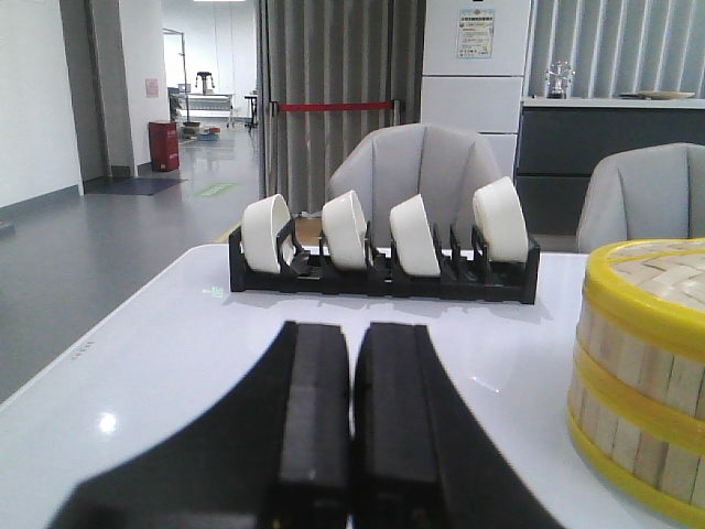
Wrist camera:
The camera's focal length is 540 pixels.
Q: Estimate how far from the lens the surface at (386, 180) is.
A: ~1.609 m
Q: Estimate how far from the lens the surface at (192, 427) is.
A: ~0.076 m
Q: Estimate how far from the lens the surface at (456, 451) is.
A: ~0.078 m
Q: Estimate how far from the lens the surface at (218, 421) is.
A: ~0.078 m
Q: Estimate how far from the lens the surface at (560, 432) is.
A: ~0.443 m
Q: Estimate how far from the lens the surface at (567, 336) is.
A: ~0.616 m
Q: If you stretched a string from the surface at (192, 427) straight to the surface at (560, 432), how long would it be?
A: ~0.434 m
